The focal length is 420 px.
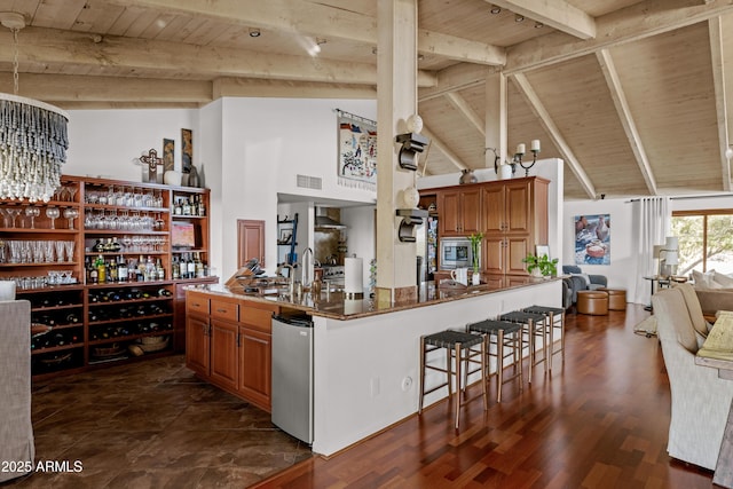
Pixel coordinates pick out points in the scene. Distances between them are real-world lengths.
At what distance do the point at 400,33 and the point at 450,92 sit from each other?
13.8 ft

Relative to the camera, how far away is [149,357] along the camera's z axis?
4.94m

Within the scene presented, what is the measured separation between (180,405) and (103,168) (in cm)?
337

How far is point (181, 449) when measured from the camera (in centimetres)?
271

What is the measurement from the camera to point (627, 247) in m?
9.96

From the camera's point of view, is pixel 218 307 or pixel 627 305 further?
pixel 627 305

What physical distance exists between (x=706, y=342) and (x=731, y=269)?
28.5 feet

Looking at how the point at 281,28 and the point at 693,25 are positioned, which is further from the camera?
the point at 693,25

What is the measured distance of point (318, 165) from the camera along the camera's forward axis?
6902 millimetres

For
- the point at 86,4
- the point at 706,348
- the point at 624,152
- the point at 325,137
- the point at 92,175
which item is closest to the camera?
the point at 706,348

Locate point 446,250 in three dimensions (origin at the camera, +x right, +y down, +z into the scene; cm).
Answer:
(124, 9, 655)

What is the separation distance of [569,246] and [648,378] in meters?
7.26

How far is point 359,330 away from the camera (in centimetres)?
281

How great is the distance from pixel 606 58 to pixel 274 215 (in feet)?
17.7

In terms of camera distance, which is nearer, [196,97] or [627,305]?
[196,97]

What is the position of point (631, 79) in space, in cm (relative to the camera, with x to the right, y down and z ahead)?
(423, -263, 671)

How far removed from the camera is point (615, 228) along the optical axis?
10.1 meters

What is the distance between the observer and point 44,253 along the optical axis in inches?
176

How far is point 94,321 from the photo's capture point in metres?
4.68

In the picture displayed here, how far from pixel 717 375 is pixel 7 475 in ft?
13.2

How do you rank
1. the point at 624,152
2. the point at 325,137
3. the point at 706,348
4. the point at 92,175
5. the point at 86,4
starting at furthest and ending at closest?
1. the point at 624,152
2. the point at 325,137
3. the point at 92,175
4. the point at 86,4
5. the point at 706,348

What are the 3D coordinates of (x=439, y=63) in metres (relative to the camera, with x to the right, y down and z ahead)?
(1.22, -3.05, 7.08)

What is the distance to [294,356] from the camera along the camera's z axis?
278cm
